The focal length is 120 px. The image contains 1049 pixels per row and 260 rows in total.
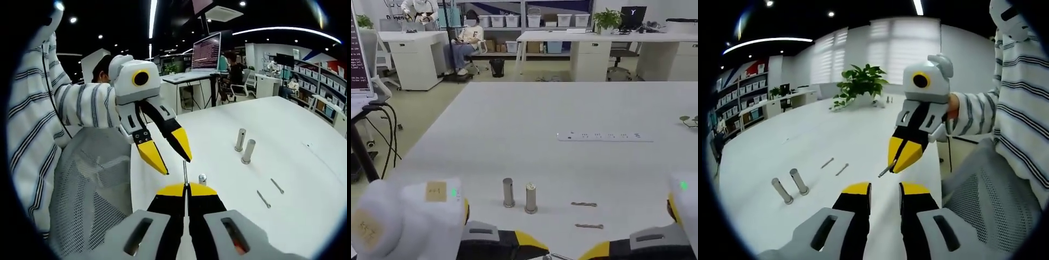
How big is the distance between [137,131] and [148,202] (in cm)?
15.8

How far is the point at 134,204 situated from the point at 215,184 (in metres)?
0.180

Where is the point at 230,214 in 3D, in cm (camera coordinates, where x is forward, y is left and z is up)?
(5.0, -2.9, -4.8)

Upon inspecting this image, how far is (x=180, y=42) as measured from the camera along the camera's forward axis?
3.980 m

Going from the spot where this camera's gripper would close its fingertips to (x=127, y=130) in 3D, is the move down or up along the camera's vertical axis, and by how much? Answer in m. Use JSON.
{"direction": "up", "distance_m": 0.066}

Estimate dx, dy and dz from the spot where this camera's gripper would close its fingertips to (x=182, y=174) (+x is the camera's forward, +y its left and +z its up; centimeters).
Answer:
(13.4, 0.0, -3.7)

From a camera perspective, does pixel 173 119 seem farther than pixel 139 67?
Yes

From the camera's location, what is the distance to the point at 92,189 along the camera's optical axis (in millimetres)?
205

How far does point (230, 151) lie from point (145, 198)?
0.818ft

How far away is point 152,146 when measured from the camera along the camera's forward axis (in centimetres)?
13.8

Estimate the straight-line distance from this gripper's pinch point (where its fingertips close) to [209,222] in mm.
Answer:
81

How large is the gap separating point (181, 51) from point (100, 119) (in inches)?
213.09

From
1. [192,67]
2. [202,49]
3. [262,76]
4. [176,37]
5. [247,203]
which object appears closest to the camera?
[247,203]

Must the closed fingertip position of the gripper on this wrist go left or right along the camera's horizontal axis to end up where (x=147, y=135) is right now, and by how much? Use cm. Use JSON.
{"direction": "left", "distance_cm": 4.8}

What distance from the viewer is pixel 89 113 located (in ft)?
0.699

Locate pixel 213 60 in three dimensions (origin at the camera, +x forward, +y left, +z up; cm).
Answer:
(51.4, -17.4, 38.6)

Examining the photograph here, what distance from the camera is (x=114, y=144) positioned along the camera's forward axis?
33.9 centimetres

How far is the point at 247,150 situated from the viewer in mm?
238

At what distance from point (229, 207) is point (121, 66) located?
0.308 metres

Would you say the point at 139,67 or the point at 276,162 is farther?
the point at 276,162

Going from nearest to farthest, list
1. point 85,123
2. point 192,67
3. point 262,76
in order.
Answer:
1. point 85,123
2. point 192,67
3. point 262,76

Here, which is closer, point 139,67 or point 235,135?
point 139,67

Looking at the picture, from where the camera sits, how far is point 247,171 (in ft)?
0.764

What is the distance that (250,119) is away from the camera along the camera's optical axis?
17.19 inches

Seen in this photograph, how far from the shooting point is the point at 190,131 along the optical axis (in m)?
0.418

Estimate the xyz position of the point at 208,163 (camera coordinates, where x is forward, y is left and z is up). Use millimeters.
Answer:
(280, -67, -77)

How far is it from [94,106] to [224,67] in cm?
188.2
